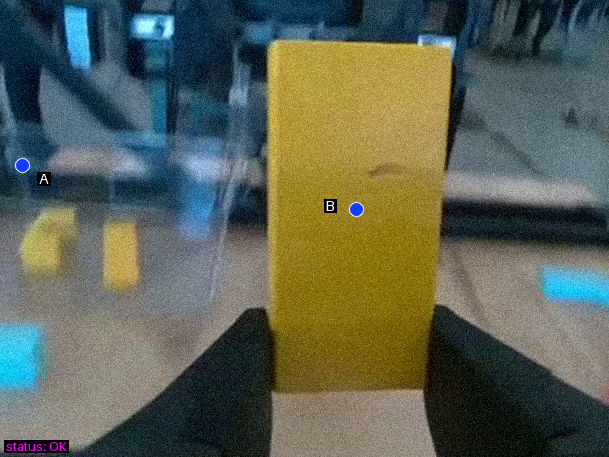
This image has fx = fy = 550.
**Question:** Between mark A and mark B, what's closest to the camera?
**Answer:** Mark B, I think.

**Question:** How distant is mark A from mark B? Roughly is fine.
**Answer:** Somewhere around 0.52 m.

